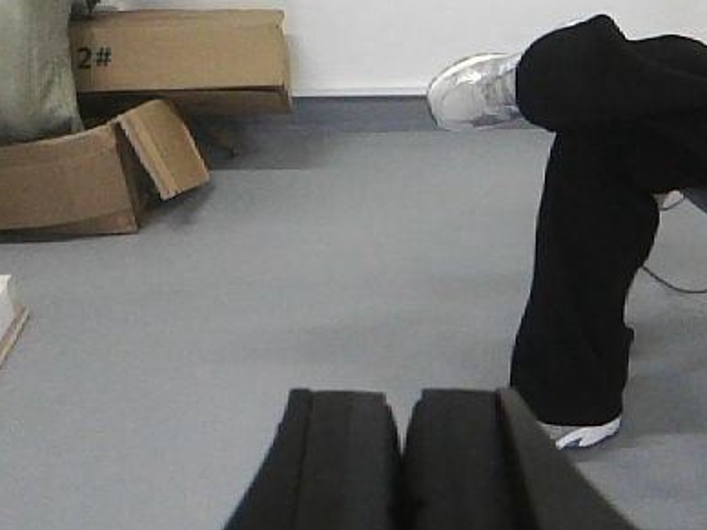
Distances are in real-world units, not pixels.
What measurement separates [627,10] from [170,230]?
4.250 ft

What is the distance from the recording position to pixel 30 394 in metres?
1.57

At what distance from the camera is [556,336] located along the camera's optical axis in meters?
1.31

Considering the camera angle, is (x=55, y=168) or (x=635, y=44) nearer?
(x=635, y=44)

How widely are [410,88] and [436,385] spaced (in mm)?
1125

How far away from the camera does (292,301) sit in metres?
1.79

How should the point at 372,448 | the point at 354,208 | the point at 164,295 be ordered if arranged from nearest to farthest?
the point at 372,448 < the point at 164,295 < the point at 354,208

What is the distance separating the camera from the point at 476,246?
1.95m

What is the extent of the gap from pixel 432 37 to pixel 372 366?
1106 millimetres

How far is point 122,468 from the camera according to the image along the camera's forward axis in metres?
1.41

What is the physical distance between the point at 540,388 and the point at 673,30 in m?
1.40

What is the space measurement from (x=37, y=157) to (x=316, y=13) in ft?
2.73

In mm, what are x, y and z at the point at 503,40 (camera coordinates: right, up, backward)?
(399, 596, -2360)

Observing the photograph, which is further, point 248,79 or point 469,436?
point 248,79

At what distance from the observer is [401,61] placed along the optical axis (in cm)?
240.4

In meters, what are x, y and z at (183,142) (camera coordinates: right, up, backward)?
(-0.398, 0.286, -2.130)

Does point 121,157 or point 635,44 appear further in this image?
point 121,157

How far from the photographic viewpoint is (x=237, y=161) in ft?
7.78

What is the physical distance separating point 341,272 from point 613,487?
0.75 meters

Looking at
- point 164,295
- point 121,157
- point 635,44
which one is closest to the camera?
point 635,44

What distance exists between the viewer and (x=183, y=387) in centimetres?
157.2

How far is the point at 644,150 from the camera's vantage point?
3.626ft

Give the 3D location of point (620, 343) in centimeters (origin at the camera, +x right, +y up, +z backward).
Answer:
(39.4, -11.6, -132.7)
